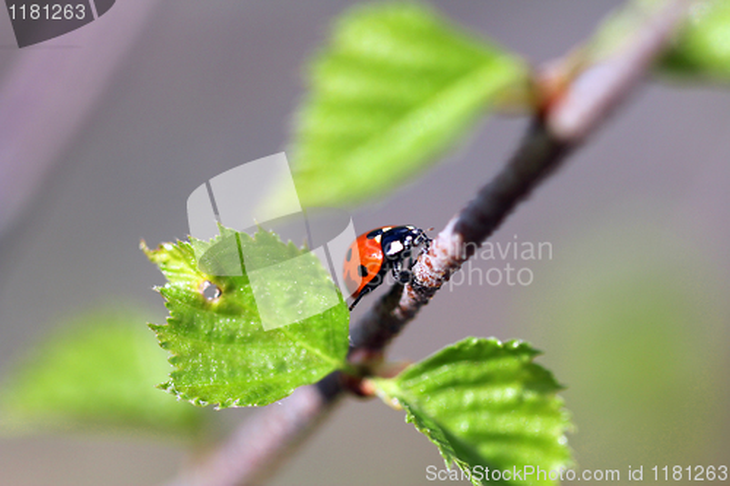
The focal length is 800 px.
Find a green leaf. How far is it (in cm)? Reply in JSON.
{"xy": [241, 315], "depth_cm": 5.3}
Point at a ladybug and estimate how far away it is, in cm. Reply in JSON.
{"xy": [381, 257], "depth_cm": 6.4}
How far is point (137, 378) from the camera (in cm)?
8.7
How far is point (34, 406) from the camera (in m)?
0.083
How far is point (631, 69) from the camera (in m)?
0.046
